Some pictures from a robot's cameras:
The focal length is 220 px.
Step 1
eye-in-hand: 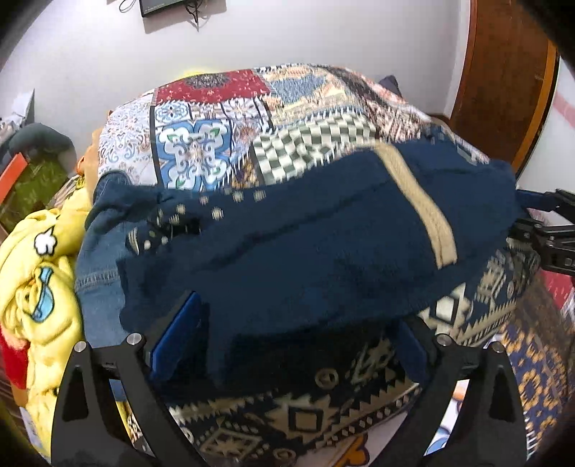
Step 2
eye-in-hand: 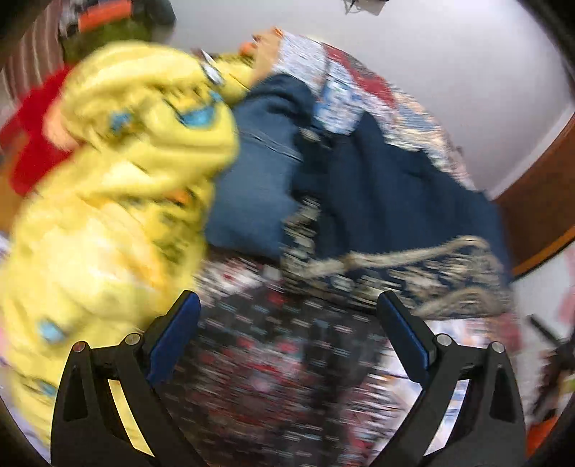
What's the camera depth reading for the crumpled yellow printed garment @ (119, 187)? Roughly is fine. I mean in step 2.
About 15 cm.
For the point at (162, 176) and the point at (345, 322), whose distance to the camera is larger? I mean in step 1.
The point at (162, 176).
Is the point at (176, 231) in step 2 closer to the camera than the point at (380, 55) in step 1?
Yes.
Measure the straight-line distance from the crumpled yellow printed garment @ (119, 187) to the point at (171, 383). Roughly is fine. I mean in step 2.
About 17 cm.
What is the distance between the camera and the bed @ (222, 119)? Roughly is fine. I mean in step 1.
About 33 cm.
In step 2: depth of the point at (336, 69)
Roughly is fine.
About 36 cm.
